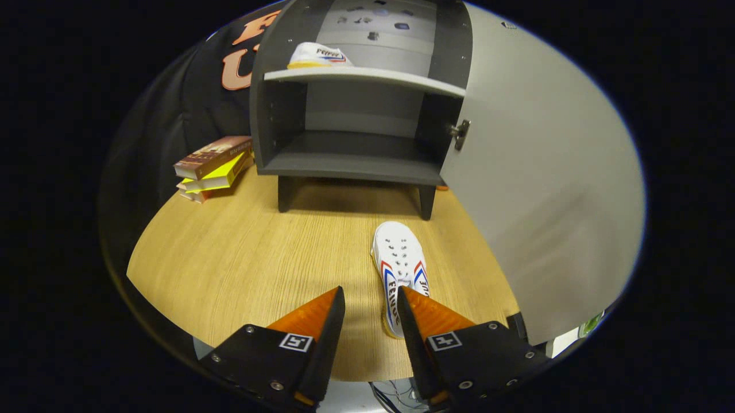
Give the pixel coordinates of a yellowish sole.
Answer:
(309, 65)

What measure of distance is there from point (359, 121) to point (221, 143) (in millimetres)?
419

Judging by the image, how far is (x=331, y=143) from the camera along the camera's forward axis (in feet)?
1.354

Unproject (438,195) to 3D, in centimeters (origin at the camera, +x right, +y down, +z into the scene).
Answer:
(19.0, -6.3, 52.3)

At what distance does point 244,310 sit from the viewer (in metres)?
0.185

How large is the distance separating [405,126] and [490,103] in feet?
1.191

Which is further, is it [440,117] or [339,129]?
[339,129]

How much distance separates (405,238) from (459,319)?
0.215 meters

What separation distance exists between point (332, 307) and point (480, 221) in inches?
9.17

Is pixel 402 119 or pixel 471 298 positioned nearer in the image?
pixel 471 298

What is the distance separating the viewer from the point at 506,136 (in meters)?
0.176

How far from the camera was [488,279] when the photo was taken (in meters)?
0.297

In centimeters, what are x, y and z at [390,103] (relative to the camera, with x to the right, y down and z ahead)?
(5.0, -37.0, 45.9)

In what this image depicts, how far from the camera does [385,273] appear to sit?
24.5cm

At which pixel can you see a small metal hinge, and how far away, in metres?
(460,133), 0.265 metres

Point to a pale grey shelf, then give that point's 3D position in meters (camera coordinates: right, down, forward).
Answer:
(368, 75), at (-0.007, -0.229, 0.199)

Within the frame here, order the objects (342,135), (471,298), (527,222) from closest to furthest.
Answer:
(527,222)
(471,298)
(342,135)

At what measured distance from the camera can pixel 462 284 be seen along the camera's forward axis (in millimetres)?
285

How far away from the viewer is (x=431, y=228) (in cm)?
40.0

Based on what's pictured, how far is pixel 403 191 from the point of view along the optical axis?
1.642ft
